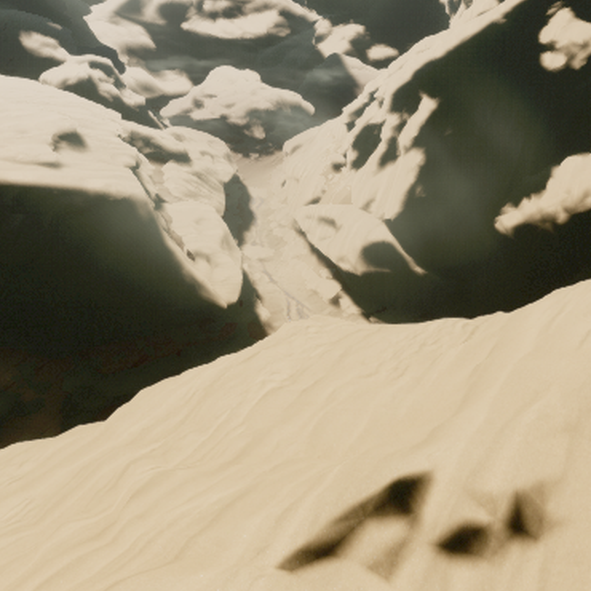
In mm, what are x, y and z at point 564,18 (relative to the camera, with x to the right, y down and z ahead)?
(16740, -17246, 28172)

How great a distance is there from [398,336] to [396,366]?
1396 mm

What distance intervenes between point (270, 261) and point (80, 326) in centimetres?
1733

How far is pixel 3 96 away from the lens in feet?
111

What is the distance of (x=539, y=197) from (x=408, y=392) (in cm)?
2194

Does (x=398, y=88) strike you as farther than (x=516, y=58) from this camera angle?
Yes

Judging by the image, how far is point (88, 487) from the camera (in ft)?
38.7

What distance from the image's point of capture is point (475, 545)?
659 cm

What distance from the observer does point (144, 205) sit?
30130 millimetres

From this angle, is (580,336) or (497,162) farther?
(497,162)

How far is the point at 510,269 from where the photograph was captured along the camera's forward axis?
29597 mm

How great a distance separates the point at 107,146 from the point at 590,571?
33.7 meters

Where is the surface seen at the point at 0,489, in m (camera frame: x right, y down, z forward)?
(-6.69, 4.36, 13.46)

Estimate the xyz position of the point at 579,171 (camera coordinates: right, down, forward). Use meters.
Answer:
(15.62, -6.82, 25.78)

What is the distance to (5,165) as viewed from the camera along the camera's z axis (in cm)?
2746

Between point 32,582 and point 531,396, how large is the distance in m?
7.70

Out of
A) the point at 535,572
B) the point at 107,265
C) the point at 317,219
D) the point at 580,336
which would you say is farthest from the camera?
the point at 317,219

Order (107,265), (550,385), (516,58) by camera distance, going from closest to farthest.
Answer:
(550,385)
(107,265)
(516,58)

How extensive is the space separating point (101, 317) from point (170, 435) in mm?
16606

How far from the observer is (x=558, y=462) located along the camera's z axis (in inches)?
256

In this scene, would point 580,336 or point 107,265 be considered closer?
point 580,336

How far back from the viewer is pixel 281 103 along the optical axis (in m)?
66.0

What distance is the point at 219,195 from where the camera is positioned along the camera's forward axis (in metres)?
44.6
